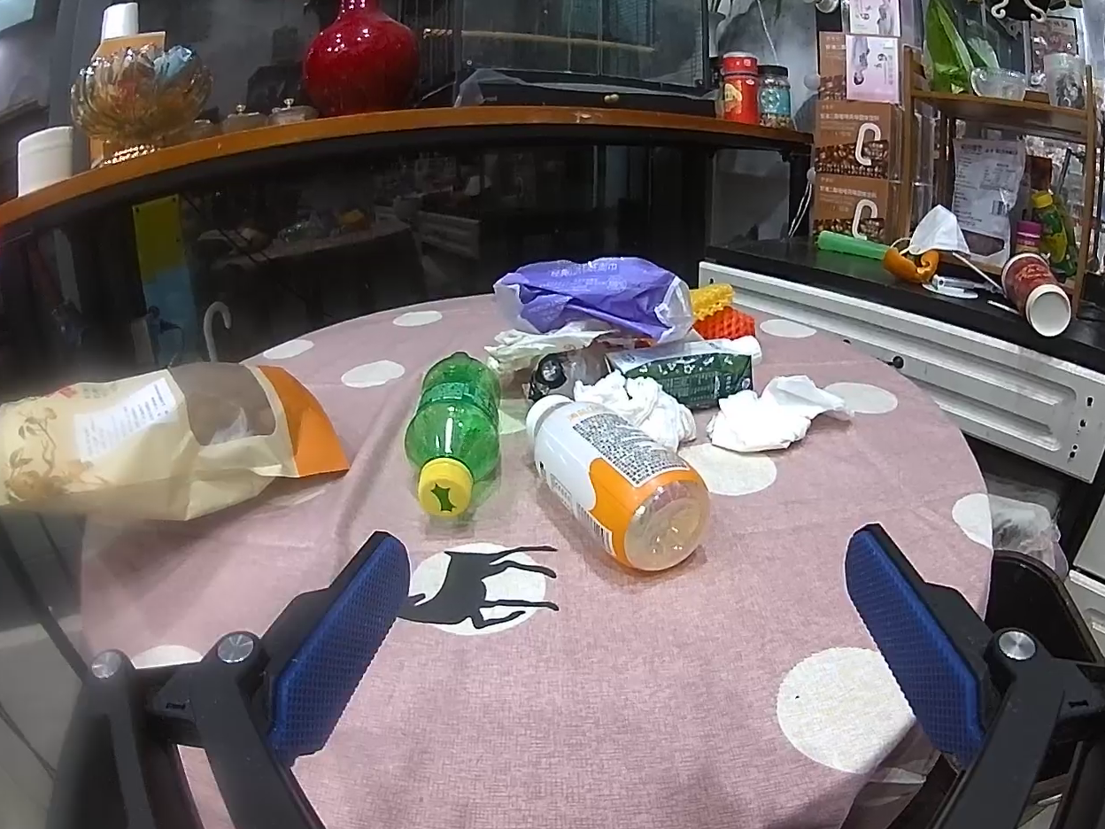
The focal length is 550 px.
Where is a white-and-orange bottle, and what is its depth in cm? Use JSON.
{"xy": [618, 484], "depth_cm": 25.5}
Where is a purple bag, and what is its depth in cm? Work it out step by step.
Location: (591, 294)
Opposite edges: (493, 288), (691, 304)
Size in pixels = sqrt((691 - 493)^2 + (304 - 288)^2) = 199 px
Real size: about 16.6 cm
Depth = focal length * real size / size in pixels = 550 * 16.6 / 199 = 45.9 cm
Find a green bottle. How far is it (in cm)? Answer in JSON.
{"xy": [454, 427], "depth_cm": 31.3}
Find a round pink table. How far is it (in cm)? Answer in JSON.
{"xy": [591, 741], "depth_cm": 17.8}
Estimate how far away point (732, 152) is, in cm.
144.1
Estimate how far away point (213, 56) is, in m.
1.85
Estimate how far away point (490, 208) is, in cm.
215.6
